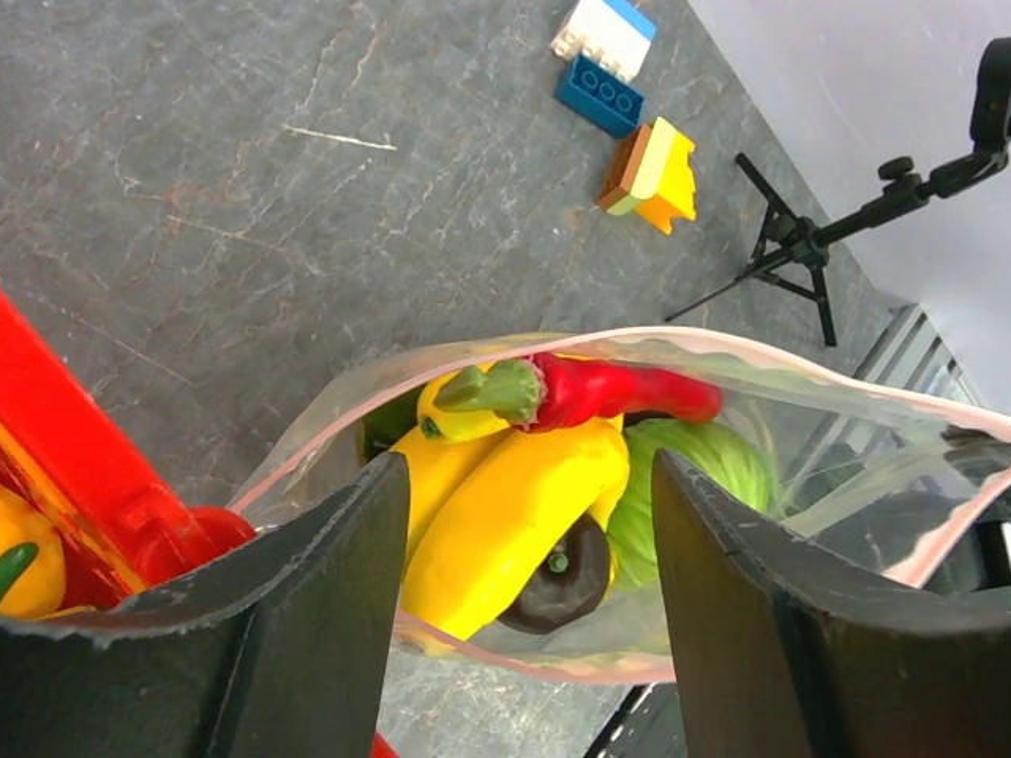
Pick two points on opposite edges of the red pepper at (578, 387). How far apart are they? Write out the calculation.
Physical size ~ 2.0 cm
Edges: (578, 360), (578, 424)
Size in pixels = 424 - 360 = 64 px
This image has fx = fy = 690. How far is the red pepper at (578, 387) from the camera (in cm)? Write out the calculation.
Distance from the camera = focal length * physical size / size in pixels = 690 * 2.0 / 64 = 21.6 cm
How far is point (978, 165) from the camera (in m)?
0.39
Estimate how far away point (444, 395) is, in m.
0.21
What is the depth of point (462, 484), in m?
0.22
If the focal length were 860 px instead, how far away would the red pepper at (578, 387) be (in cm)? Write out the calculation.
Distance from the camera = focal length * physical size / size in pixels = 860 * 2.0 / 64 = 26.9 cm
